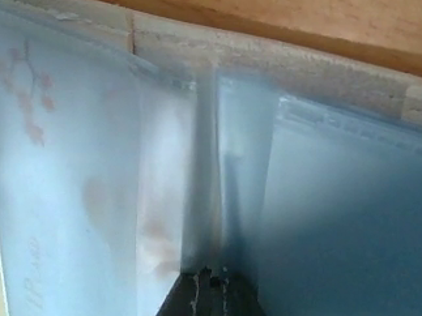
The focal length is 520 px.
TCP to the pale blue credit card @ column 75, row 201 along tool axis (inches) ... 0.7
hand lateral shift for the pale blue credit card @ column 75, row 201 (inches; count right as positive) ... -1.1
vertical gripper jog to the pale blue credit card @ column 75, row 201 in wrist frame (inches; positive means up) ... +0.4
